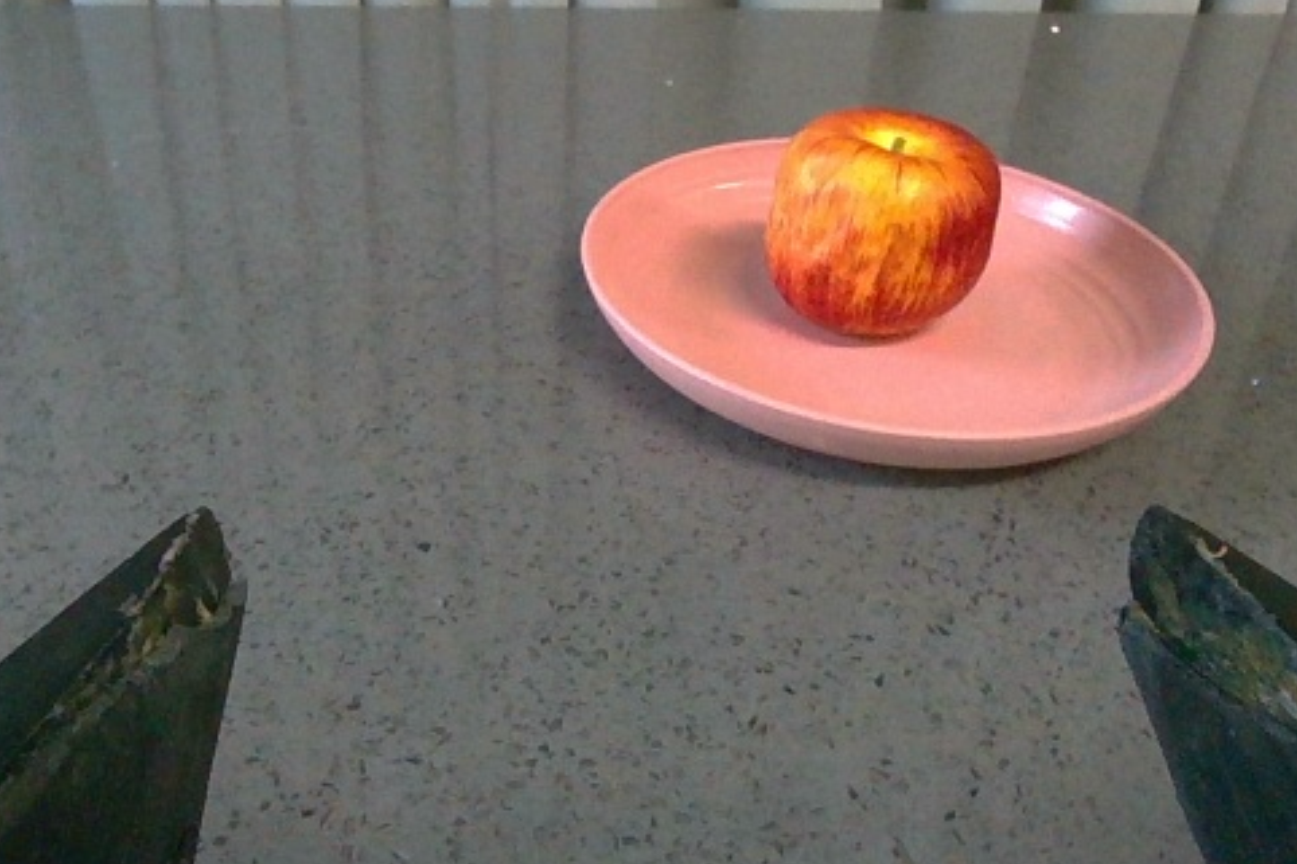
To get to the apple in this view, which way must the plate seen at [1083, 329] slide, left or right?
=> Left
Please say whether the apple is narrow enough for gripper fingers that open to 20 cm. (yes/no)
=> Yes
